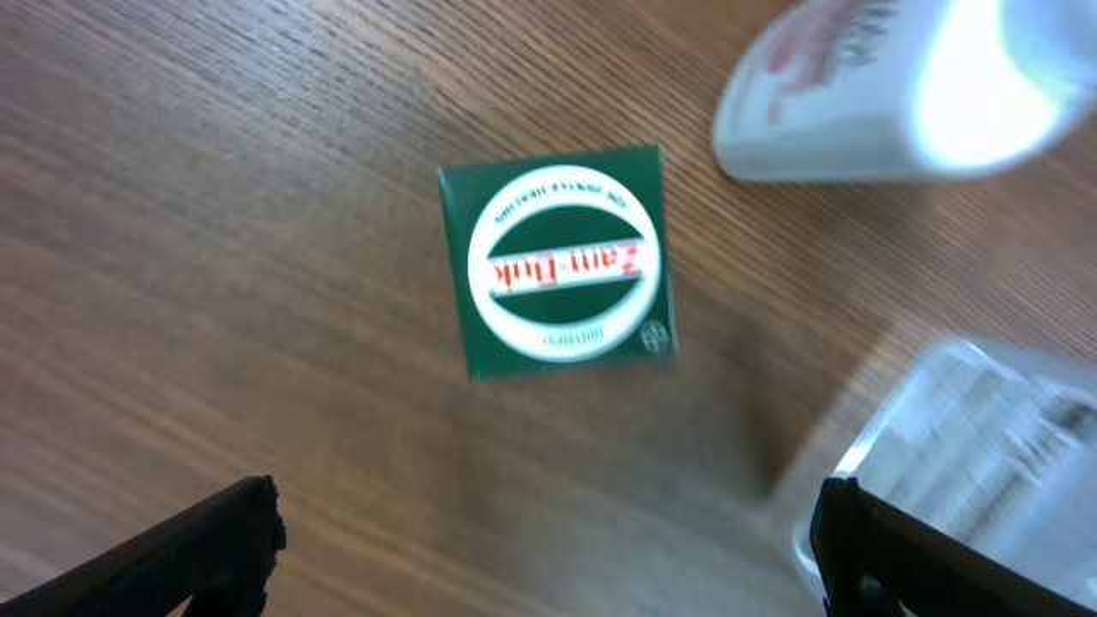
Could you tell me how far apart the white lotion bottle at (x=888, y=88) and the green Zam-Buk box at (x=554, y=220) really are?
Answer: 8.6 centimetres.
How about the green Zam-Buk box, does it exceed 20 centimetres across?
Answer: No.
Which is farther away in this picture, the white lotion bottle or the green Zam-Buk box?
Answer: The green Zam-Buk box.
